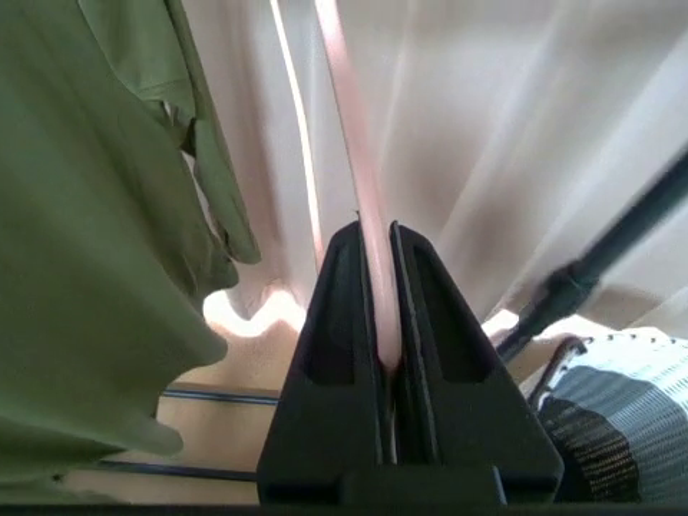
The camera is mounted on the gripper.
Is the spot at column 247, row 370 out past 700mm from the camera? Yes.
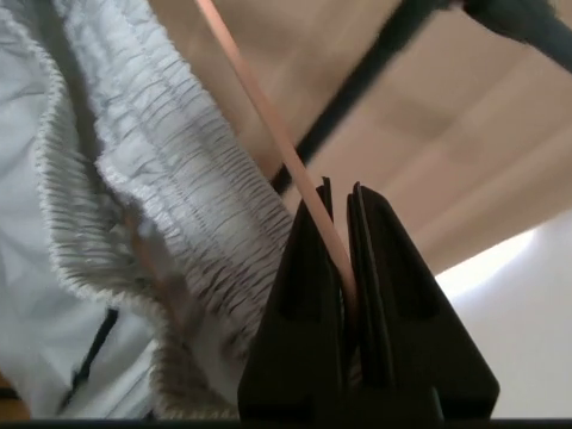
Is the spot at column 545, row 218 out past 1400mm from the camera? No.
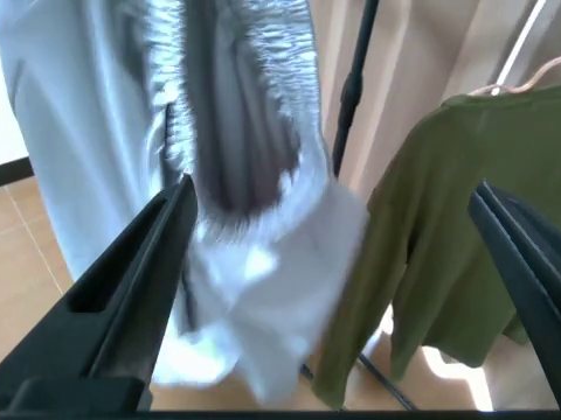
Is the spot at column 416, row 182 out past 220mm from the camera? Yes.
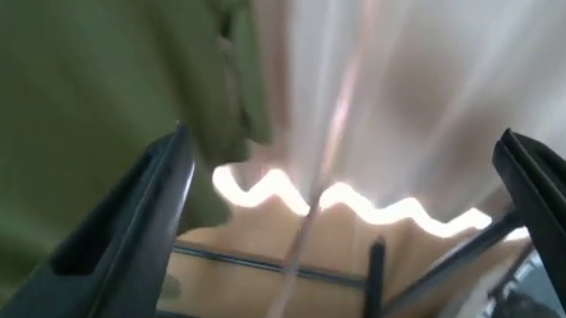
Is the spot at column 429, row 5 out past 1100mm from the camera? No.
